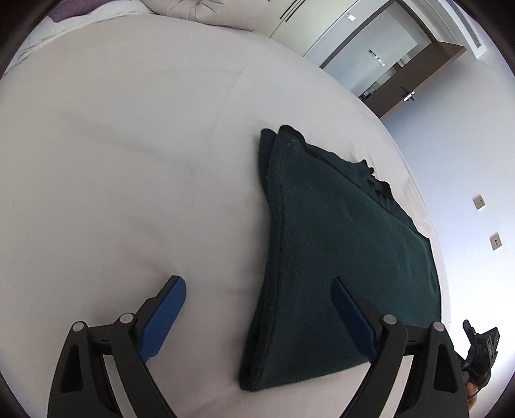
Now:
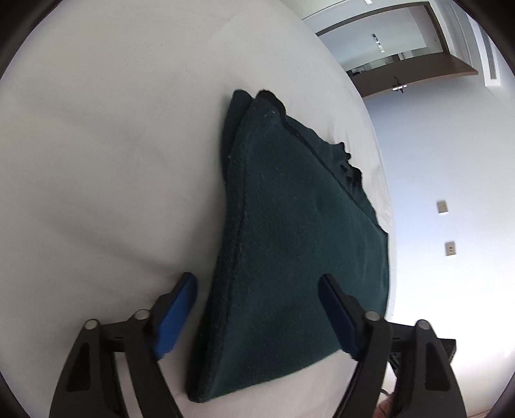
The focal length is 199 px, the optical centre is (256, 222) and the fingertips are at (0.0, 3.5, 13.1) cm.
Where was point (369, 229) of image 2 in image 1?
[408, 234]
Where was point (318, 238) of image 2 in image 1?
[354, 238]
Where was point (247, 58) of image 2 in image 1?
[264, 101]
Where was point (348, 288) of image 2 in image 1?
[392, 285]
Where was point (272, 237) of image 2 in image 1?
[313, 235]
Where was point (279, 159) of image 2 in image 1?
[308, 177]
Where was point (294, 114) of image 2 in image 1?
[314, 142]
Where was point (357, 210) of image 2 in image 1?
[391, 217]
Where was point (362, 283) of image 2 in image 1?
[408, 283]
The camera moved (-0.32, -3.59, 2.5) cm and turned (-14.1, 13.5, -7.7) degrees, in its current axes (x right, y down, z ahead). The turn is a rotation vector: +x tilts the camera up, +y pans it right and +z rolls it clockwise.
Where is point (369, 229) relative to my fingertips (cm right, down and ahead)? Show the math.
Same point in image 1: (408, 234)
Lens distortion: too large to triangulate
Depth by eye ~ 30.5 cm
Right of the camera ~ 19.7 cm
Down from the camera ~ 1.2 cm
From the fingertips = (right, down, depth) - fingertips = (19.7, 1.2, 30.5) - (0.0, 3.5, 13.1) = (19.7, -2.3, 17.4) cm
Between the fingers? no
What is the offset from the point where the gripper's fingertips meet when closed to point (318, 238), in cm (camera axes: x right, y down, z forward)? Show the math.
Same point in image 1: (354, 238)
Lens distortion: small
With the camera's turn undone = (354, 238) rotated by (14.1, -13.5, 7.7) degrees = (302, 198)
Disparity in y = 198 - 238 = -40 px
Pixels from centre = 198 - 222 = -24 px
Depth = (focal length * move down - pixels from centre * move ahead) / disparity = (199 * (-3.59) - (-24) * 2.5) / (-40) = (-714.41 - (-60)) / (-40) = -654.41 / (-40) = 16.4 cm
Right of the camera ~ 5.3 cm
Down from the camera ~ 1.4 cm
From the fingertips = (right, down, depth) - fingertips = (5.3, 1.4, 16.4) - (0.0, 3.5, 13.1) = (5.3, -2.1, 3.3) cm
Between the fingers? no
